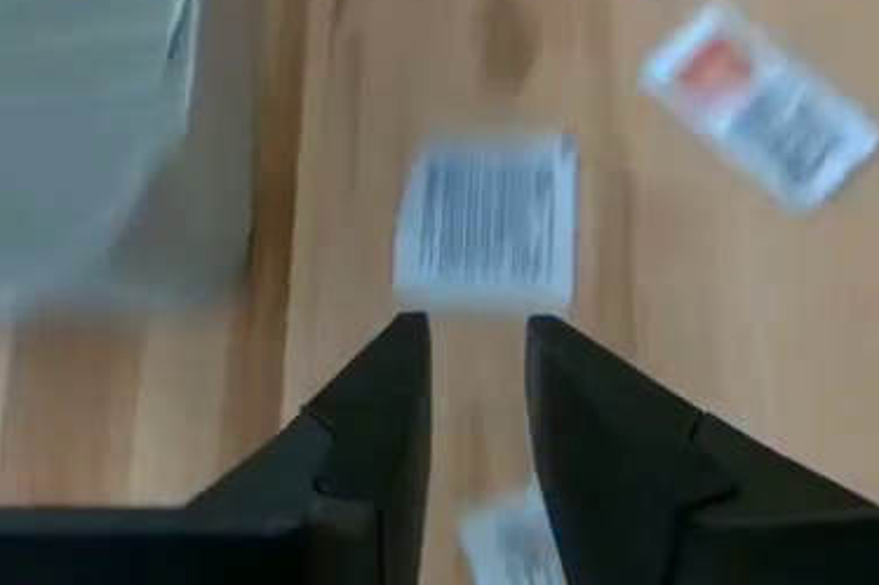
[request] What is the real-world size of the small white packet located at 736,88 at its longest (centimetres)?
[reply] 6.2cm
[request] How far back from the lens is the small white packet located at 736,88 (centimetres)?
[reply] 21.9cm
